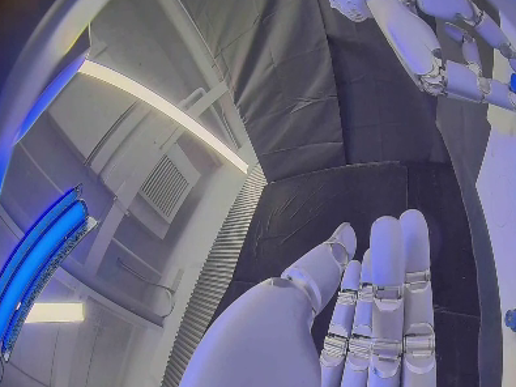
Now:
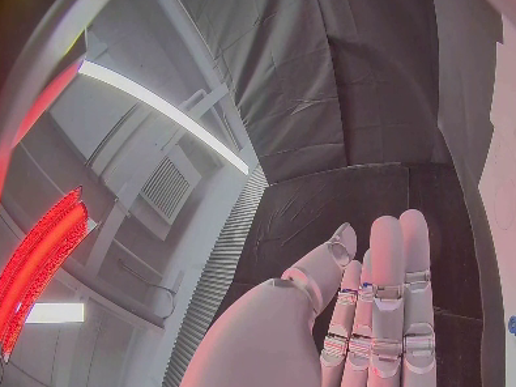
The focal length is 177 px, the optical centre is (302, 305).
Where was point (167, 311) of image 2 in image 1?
[167, 310]
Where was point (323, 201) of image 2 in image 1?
[322, 200]
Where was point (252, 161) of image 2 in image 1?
[251, 159]
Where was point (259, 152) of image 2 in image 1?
[258, 150]
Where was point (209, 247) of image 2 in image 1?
[208, 246]
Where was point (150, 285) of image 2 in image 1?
[149, 284]
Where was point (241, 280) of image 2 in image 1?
[240, 278]
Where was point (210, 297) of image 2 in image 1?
[210, 296]
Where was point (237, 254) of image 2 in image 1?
[236, 252]
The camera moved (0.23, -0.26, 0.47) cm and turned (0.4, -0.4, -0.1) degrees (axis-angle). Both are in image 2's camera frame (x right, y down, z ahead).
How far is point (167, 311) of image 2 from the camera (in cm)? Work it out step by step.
Same point in image 1: (167, 310)
Lens distortion: too large to triangulate
Estimated depth ≈ 151.7 cm
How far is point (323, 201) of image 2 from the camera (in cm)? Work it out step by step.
Same point in image 1: (322, 200)
Lens distortion: too large to triangulate
Estimated depth ≈ 104.7 cm
